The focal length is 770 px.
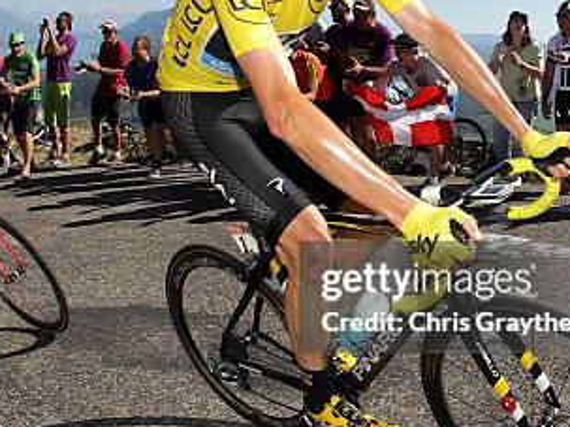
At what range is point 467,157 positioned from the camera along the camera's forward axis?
1289 cm

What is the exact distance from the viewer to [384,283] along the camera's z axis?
11.4ft

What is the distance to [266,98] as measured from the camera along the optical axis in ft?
10.0

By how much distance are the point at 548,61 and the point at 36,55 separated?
8385 mm

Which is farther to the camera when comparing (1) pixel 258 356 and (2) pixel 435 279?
(1) pixel 258 356

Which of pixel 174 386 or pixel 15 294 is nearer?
pixel 174 386

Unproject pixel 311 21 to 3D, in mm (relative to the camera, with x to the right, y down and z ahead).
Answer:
(126, -935, 3764)

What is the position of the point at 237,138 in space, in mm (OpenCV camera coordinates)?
(-225, -358, 3664)

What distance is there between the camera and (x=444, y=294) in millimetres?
3283

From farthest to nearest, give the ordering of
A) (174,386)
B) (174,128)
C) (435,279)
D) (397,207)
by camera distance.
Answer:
(174,386), (174,128), (435,279), (397,207)

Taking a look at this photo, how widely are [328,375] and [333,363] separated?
60 millimetres

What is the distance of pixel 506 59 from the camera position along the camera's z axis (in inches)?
439

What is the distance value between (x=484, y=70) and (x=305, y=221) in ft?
3.53

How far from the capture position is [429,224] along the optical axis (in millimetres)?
2601

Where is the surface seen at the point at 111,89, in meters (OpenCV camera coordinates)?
(-3.06, -2.20, 13.39)

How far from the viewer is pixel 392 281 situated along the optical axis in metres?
3.46

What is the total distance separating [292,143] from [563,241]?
18.1 feet

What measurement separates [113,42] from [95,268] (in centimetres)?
709

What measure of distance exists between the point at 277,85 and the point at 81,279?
4522 millimetres

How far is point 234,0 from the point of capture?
124 inches

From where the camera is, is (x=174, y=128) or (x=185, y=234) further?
(x=185, y=234)

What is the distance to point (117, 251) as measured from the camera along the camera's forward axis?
790cm

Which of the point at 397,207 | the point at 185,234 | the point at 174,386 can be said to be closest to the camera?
the point at 397,207
